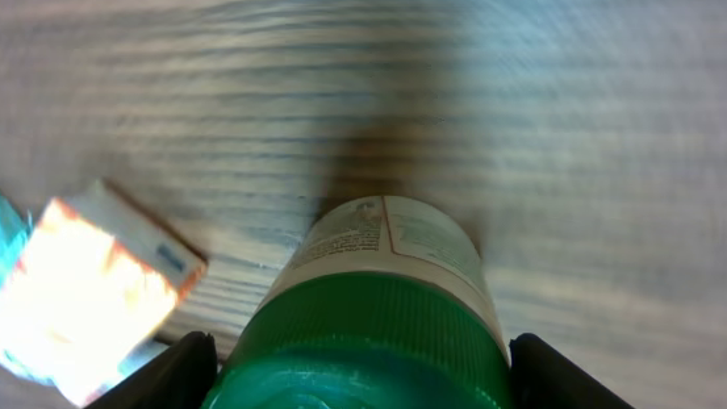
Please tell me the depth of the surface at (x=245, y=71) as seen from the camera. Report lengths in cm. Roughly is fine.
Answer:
14 cm
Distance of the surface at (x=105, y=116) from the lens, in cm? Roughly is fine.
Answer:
16 cm
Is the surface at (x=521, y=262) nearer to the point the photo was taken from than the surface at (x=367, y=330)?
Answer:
no
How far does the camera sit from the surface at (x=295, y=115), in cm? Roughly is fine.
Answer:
15 cm
